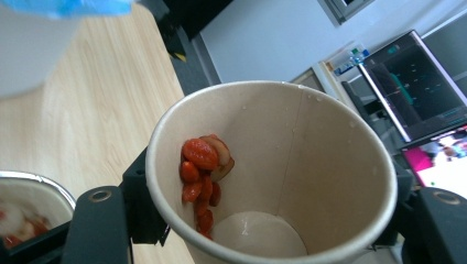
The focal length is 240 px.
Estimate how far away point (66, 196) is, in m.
0.167
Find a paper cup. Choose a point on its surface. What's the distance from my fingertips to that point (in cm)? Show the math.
Where the fingertips would meet: at (251, 150), depth: about 11.2 cm
Paper cup: at (304, 210), depth: about 12.2 cm
Ahead = object depth - fingertip depth = 12.2 - 11.2 = 1.0 cm
Right of the fingertips: about 2.8 cm
Down from the fingertips: about 3.2 cm
Distance = sqrt(ahead^2 + right^2 + down^2) = sqrt(1.0^2 + 2.8^2 + 3.2^2) = 4.4 cm
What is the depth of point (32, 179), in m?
0.158
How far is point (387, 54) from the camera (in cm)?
152.3
